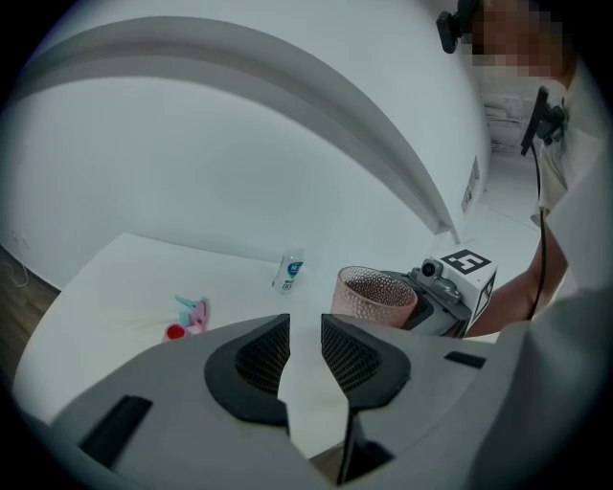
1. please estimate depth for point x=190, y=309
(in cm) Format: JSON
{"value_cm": 25.8}
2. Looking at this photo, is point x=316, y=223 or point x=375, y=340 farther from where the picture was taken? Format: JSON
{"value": "point x=316, y=223"}
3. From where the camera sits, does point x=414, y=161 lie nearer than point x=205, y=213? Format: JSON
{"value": false}
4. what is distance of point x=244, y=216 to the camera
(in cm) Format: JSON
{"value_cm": 53.0}
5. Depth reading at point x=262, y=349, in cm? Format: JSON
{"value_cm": 7.6}
